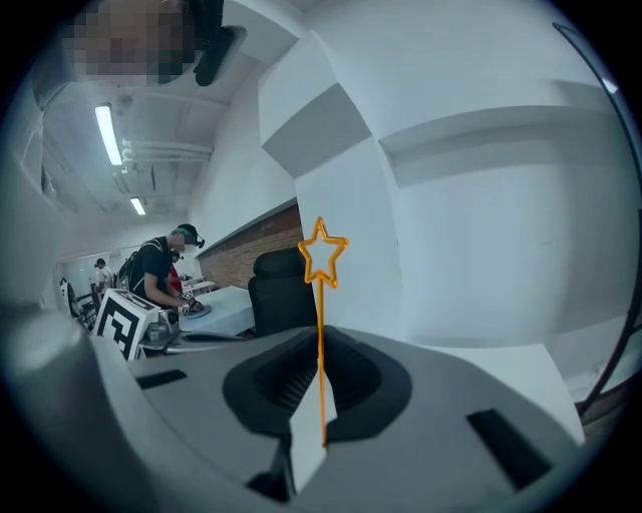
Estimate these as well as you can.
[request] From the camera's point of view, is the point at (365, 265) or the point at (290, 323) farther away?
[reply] The point at (290, 323)
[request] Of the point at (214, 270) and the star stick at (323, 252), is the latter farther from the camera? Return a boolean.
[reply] False
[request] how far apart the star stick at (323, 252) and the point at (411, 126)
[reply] Roughly 56.5 cm
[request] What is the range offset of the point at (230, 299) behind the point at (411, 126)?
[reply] Roughly 101.0 cm
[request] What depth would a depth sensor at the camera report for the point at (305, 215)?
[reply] Roughly 67.2 cm
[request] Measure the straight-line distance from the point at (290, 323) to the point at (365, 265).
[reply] Roughly 60.7 cm
